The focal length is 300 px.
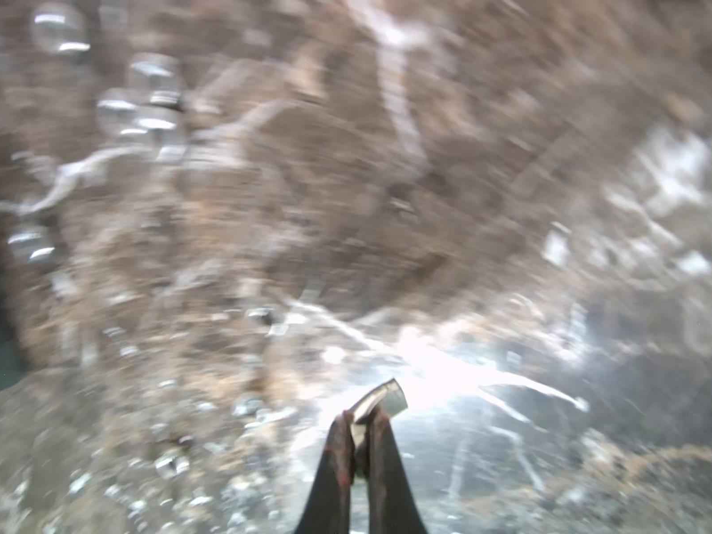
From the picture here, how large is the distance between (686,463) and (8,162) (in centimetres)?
39.0

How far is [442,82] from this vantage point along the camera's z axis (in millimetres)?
123

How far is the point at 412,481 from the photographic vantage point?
16.0 cm

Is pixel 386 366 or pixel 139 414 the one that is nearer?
pixel 386 366

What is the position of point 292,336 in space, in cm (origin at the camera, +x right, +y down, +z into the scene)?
(-3.4, 3.5, 16.2)

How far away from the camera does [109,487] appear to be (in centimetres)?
22.2

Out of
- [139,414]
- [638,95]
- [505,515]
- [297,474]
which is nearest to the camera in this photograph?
[638,95]

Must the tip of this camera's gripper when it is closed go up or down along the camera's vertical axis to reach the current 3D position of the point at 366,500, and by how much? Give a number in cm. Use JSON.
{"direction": "down", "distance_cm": 7.4}

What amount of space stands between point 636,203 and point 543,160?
0.125 feet

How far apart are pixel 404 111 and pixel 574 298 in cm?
10.4

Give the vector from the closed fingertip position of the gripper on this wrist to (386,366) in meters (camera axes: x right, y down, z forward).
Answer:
(0.014, -0.003, 0.056)

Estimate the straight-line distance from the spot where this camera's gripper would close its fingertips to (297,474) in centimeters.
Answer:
11.1

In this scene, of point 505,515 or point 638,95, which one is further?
point 505,515

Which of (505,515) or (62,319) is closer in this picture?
(505,515)

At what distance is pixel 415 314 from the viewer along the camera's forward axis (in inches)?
5.65

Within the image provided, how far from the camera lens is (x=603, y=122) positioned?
112 millimetres

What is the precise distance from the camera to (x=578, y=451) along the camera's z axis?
13.7 centimetres

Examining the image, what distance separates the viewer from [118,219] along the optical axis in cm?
17.6

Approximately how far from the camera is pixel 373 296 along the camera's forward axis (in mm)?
147

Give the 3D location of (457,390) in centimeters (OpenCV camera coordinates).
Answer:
(5.0, 5.6, 14.5)

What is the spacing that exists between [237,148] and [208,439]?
0.165 m

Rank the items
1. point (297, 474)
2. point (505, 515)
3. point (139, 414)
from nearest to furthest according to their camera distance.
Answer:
point (505, 515) < point (297, 474) < point (139, 414)

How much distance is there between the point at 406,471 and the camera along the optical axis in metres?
0.160

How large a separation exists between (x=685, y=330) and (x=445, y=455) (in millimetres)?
114

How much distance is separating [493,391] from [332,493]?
0.103 m

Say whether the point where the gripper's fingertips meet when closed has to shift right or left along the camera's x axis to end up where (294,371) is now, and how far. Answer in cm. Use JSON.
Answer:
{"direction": "left", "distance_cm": 3.6}

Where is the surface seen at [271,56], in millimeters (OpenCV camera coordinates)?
(-39, -91, 138)
